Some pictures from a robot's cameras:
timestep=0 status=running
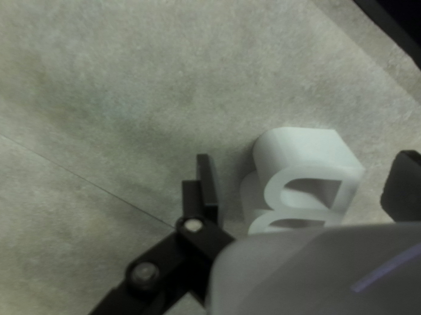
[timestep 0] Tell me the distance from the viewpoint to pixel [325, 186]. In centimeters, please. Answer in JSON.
{"answer_cm": 17.1}
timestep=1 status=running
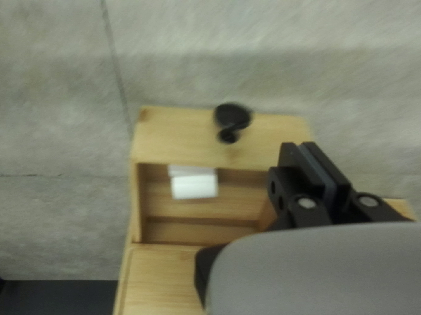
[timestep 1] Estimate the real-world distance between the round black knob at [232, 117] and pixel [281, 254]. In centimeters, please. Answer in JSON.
{"answer_cm": 18.2}
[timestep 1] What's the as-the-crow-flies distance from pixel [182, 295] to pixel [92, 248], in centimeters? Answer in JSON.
{"answer_cm": 28.8}
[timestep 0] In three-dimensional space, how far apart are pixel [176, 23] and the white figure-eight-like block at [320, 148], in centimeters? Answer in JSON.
{"answer_cm": 9.2}
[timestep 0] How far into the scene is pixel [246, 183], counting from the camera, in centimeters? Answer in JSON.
{"answer_cm": 19.1}
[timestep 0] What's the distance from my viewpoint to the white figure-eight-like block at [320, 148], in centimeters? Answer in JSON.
{"answer_cm": 16.2}
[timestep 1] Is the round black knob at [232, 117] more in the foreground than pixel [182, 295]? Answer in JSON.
{"answer": true}
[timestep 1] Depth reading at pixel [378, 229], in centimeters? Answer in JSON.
{"answer_cm": 8.5}
